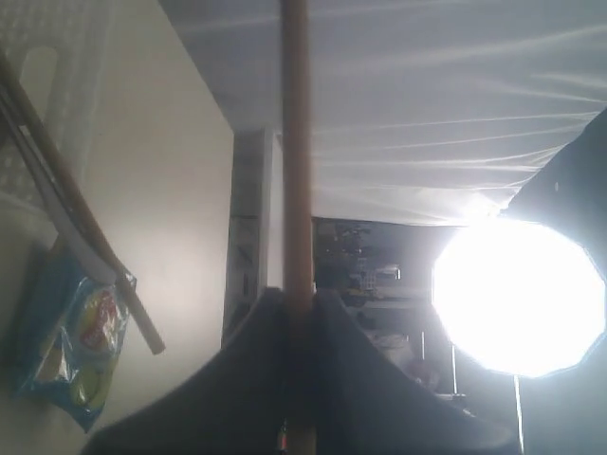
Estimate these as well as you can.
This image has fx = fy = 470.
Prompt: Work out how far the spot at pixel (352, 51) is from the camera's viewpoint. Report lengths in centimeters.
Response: About 101.2 centimeters from the camera.

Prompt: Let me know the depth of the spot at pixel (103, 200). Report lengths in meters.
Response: That's 0.442 meters.

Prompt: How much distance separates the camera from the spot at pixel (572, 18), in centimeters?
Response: Estimated at 87.5 centimeters.

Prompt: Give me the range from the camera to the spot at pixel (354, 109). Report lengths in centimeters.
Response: Looks like 126.3 centimeters.

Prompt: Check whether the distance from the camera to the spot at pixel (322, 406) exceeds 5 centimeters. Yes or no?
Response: Yes

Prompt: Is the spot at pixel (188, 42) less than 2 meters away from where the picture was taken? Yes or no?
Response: Yes

